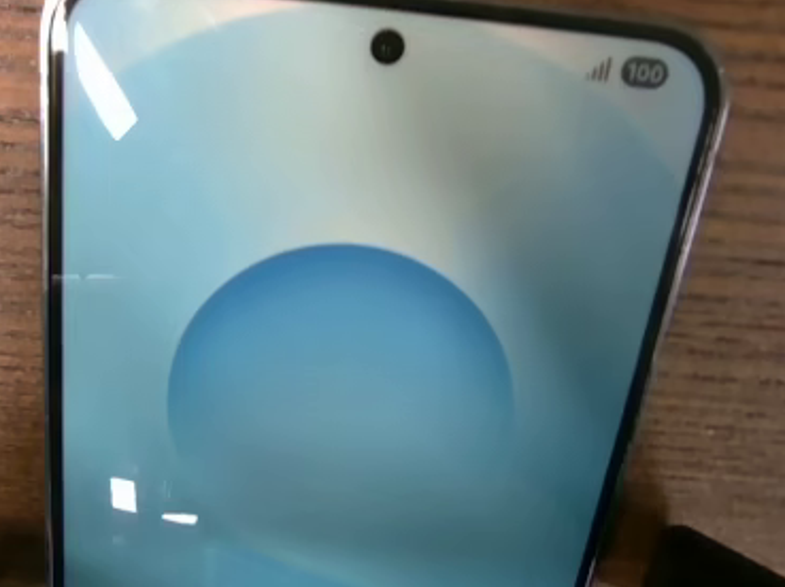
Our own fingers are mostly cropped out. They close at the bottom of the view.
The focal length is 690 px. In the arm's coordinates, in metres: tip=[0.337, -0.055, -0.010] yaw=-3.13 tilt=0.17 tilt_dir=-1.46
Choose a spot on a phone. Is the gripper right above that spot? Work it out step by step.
Phone: pixel (375, 177)
Going straight down, the gripper lands at: (312, 560)
Gap right in the picture ≈ 0.007 m
Gap up in the picture ≈ 0.052 m
Picture right, in the arm's axes = (cos(yaw), sin(yaw)) = (cos(-3.13), sin(-3.13)) = (-1.000, -0.012)
Picture up, in the arm's axes = (-sin(yaw), cos(yaw)) = (0.012, -1.000)
Move = gap right × picture right + gap up × picture up = 0.007 × (-1.000, -0.012) + 0.052 × (0.012, -1.000) = (-0.006, -0.052) m
Target = tip + move = (0.337, -0.055) + (-0.006, -0.052) = (0.331, -0.107) m
Length of the move = √((-0.006)² + (-0.052)²) = 0.052 m
Lined up (within 0.02 m)? 0.052 ≥ 0.02, so no
